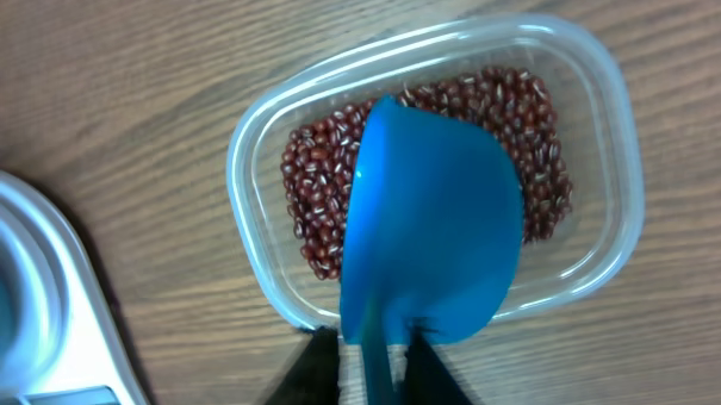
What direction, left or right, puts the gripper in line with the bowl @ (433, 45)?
right

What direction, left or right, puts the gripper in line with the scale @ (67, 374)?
left

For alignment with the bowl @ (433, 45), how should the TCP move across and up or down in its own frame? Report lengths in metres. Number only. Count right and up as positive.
0.02, 0.07

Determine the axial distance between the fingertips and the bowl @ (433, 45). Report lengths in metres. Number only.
0.08

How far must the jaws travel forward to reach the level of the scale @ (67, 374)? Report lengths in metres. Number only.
0.11

